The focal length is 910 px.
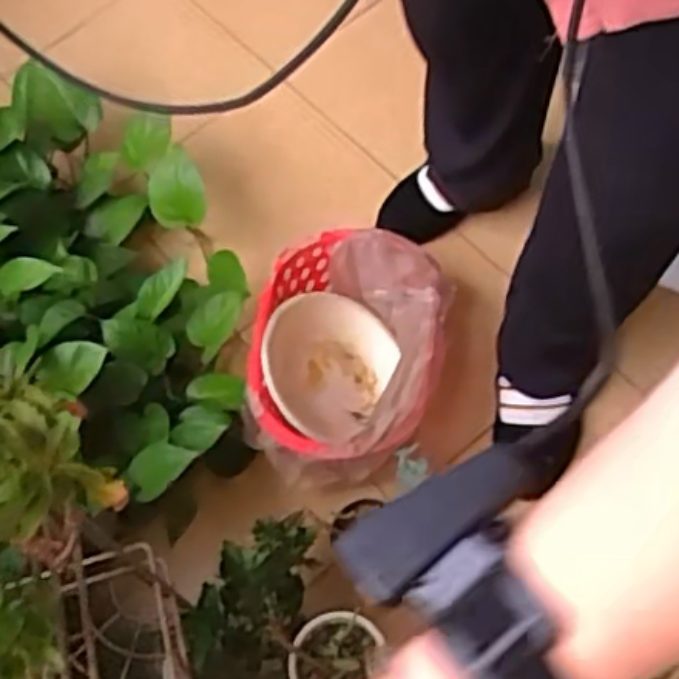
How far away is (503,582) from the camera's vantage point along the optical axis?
0.269 m

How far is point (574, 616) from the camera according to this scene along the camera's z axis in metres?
0.259

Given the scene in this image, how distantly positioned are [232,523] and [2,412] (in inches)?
22.93

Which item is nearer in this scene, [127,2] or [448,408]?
[448,408]

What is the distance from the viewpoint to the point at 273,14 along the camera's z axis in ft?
4.508

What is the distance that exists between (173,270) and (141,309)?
0.176 ft

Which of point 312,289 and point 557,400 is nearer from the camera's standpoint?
point 557,400

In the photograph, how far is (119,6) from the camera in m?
1.393

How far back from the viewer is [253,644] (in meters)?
0.847

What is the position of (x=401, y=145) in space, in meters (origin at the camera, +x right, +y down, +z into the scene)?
(0.081, -0.250, 1.183)

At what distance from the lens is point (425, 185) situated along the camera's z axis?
3.665 ft

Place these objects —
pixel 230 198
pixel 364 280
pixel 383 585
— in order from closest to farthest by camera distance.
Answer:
pixel 383 585 < pixel 364 280 < pixel 230 198

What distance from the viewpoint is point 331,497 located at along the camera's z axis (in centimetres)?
99.3

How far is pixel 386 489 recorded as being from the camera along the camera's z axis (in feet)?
3.299

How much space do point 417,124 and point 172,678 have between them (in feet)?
2.517

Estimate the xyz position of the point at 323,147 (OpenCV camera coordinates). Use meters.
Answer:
(-0.021, -0.255, 1.216)

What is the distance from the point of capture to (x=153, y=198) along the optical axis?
1.073 m

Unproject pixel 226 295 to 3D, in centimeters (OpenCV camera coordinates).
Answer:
(-12.2, -4.7, 97.9)

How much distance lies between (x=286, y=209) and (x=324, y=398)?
31.1 cm

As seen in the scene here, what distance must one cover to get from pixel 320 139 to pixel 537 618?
1021 millimetres

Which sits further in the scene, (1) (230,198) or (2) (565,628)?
(1) (230,198)

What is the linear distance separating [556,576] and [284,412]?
69.0 cm

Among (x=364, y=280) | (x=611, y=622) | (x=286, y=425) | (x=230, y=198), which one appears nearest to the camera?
(x=611, y=622)
